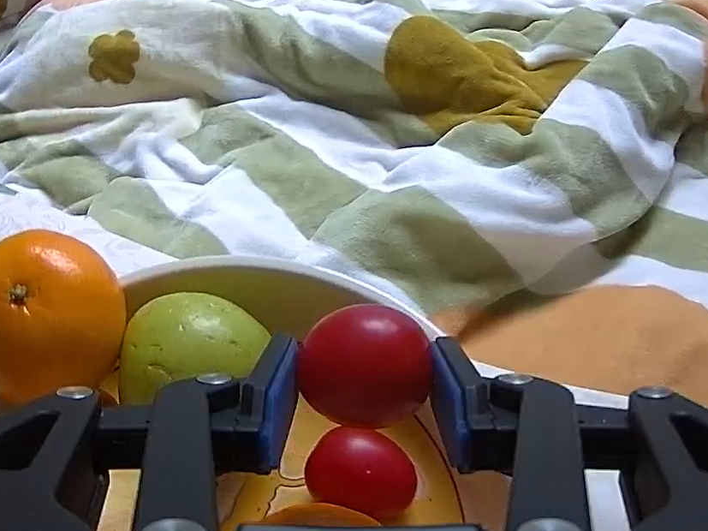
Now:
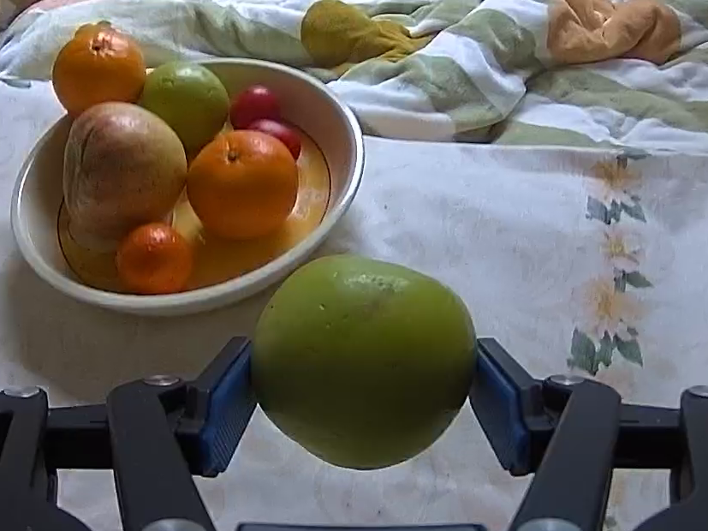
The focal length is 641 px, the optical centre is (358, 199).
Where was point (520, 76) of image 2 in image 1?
[669, 142]
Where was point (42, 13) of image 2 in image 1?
[52, 13]
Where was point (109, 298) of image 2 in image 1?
out of view
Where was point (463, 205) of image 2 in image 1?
out of view
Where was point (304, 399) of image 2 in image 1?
moved
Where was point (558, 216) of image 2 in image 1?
out of view
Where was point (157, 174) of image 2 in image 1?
out of view
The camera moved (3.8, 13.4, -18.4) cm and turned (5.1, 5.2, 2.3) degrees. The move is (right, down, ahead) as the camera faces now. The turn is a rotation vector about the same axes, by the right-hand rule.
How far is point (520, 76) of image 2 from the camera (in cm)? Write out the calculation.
In image 1: (669, 142)
Lens distortion: too large to triangulate
Depth by eye ≈ 74.3 cm
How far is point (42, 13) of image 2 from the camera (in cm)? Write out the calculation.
In image 1: (52, 13)
Lens distortion: too large to triangulate
Depth by eye ≈ 86.0 cm
